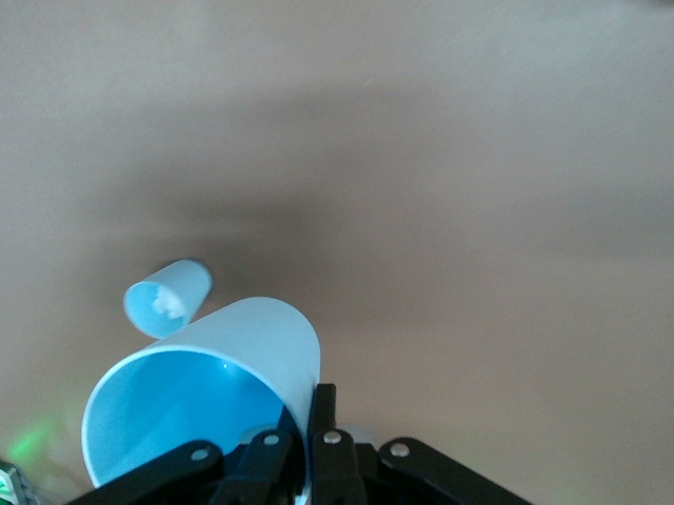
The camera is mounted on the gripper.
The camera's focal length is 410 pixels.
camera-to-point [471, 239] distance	444 millimeters
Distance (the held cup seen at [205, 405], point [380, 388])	391 millimeters
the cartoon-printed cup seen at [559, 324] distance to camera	cartoon-printed cup not found
